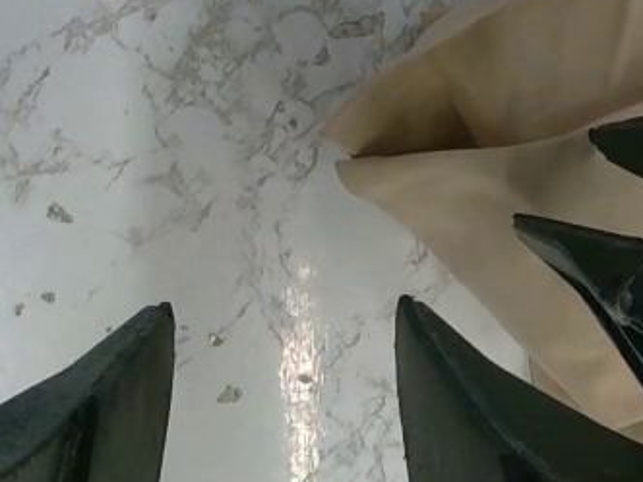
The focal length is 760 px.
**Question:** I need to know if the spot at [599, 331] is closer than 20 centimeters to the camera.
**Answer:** no

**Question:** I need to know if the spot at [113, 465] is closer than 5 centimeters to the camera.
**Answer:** no

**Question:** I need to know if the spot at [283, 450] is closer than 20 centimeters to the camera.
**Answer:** no

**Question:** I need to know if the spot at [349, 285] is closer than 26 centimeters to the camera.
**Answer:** no

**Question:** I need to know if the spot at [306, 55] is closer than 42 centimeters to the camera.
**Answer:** yes

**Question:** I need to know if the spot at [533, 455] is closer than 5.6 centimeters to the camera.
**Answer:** no

